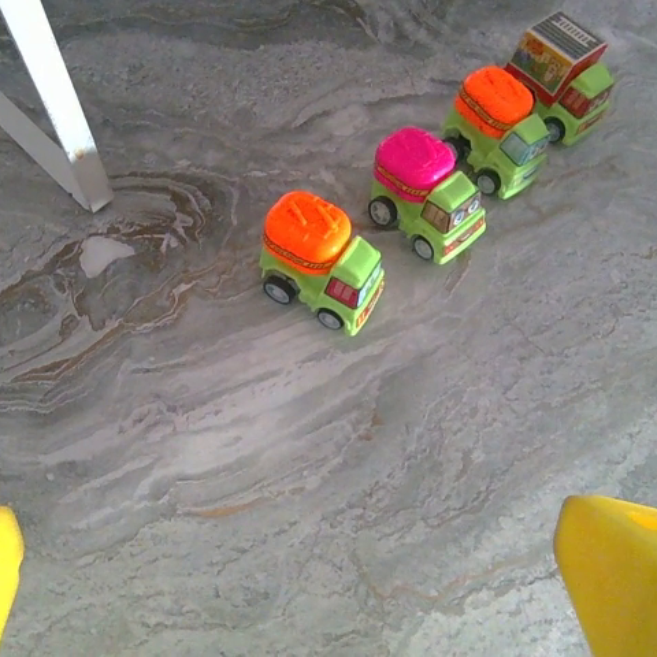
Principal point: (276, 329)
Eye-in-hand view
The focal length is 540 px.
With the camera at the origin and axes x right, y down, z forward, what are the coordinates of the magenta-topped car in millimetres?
(58, -52, 211)

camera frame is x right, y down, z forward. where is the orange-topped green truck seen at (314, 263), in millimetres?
(13, -23, 189)

